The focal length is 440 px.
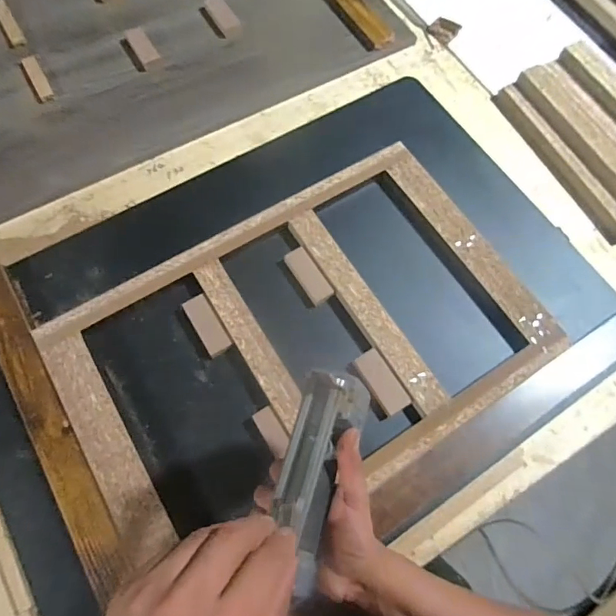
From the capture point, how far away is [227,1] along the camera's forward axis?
780 mm

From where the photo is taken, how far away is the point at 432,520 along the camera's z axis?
51.6 centimetres

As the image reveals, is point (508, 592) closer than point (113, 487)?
No

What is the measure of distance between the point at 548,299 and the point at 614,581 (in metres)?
1.116

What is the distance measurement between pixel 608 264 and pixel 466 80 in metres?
0.387

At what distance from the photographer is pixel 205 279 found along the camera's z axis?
576 millimetres

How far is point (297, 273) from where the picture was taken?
594 millimetres

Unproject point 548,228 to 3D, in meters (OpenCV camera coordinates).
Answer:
(0.350, -0.116, 0.645)

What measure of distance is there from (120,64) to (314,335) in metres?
0.557

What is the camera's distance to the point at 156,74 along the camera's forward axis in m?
0.729

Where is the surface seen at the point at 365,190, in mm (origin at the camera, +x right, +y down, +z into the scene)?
(85, -175, 662)

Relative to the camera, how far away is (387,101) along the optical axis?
2.308 ft

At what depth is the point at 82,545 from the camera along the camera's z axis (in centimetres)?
46.6

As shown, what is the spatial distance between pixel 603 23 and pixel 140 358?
98.1cm

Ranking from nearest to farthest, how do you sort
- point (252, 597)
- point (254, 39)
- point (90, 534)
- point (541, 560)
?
point (252, 597) < point (90, 534) < point (254, 39) < point (541, 560)

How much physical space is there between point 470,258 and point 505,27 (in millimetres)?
517

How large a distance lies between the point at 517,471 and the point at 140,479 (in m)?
0.444

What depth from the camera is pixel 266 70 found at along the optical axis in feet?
2.510

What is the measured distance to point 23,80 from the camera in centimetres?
70.5

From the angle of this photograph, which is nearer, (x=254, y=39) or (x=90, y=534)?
(x=90, y=534)

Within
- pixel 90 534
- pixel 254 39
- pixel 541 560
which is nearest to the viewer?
pixel 90 534

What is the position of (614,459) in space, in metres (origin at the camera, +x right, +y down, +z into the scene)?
(0.940, 0.465, 1.359)

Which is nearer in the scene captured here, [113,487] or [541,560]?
[113,487]
